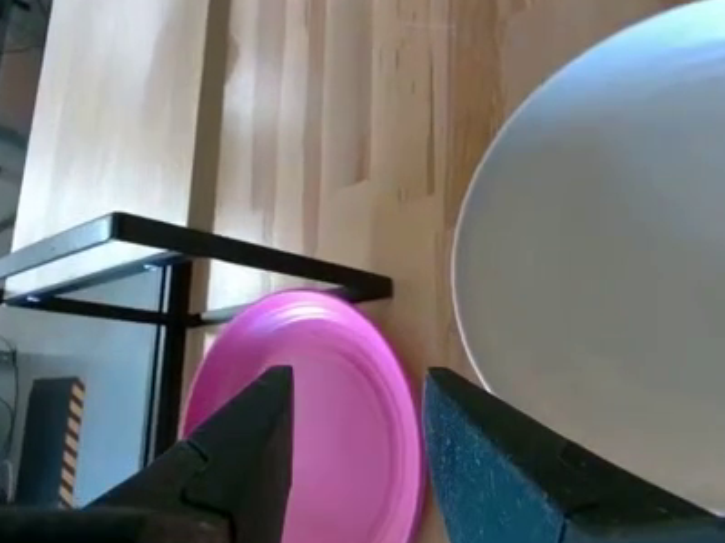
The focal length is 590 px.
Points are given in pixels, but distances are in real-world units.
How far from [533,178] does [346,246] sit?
129 millimetres

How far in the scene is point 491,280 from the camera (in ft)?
0.956

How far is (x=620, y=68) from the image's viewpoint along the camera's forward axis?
0.901 feet

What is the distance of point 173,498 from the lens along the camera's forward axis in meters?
0.058

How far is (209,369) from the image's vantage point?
40.2cm

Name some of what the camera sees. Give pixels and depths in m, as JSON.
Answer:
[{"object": "magenta plate", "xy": [318, 416], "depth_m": 0.361}]

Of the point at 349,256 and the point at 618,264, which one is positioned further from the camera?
the point at 349,256

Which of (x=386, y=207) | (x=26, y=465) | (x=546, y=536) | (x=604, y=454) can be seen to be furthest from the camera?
(x=26, y=465)

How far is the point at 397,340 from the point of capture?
13.46 inches

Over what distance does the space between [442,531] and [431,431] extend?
0.226 m

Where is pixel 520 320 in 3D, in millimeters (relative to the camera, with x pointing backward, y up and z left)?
(-288, -24, -75)

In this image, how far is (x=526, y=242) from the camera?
11.85 inches

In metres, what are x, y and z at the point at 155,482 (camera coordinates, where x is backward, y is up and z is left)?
(-0.061, -0.023, 0.022)

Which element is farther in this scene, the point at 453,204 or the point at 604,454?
the point at 453,204

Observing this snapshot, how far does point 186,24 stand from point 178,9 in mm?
14

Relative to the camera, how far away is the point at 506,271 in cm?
29.5

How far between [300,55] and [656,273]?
309 millimetres

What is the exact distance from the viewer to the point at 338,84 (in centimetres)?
42.2
